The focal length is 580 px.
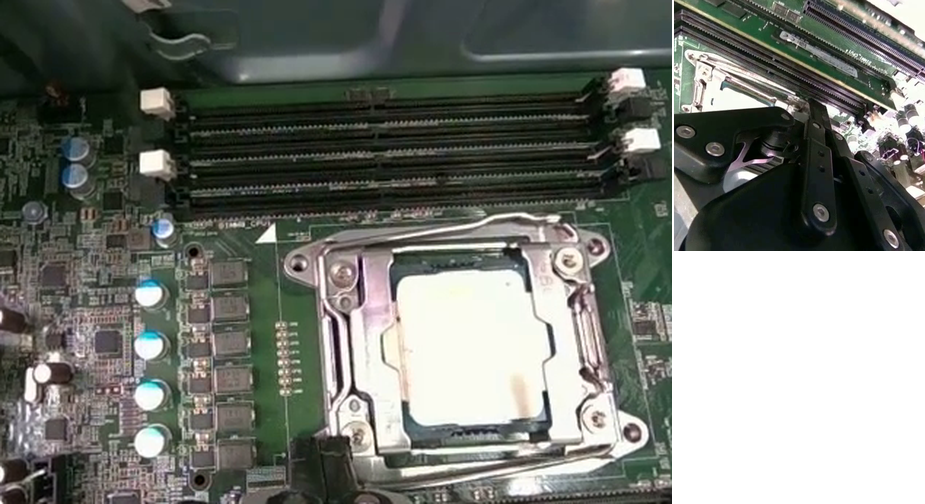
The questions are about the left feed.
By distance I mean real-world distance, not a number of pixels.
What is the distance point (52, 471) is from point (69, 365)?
3.0cm

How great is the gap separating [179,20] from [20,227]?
0.267 ft

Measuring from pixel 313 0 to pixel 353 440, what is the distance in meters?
0.12

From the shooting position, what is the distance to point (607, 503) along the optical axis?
172 millimetres

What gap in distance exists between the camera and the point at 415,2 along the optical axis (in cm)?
16.5

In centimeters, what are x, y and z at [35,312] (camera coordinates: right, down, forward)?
(-9.1, 1.9, 16.8)

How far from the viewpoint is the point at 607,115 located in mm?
191

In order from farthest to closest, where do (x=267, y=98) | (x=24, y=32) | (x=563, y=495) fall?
(x=267, y=98) → (x=563, y=495) → (x=24, y=32)

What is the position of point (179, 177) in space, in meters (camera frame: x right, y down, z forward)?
(-0.047, -0.023, 0.172)

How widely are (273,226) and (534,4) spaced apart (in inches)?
4.00

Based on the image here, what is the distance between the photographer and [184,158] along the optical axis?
17.4cm

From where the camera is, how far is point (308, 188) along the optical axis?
186mm

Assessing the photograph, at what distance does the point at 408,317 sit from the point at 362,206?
39 mm

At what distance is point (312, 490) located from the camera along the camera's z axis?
120 mm

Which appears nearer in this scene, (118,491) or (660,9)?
(118,491)

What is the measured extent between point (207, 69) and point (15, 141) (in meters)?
0.07

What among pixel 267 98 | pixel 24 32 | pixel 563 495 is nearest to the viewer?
pixel 24 32

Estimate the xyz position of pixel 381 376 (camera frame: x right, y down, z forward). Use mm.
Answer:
(13, 36, 169)

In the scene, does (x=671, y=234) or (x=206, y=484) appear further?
(x=671, y=234)

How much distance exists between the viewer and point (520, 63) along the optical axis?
200 millimetres

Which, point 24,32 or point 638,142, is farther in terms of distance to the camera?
point 638,142

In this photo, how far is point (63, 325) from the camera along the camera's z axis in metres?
0.17

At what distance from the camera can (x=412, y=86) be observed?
0.20 m
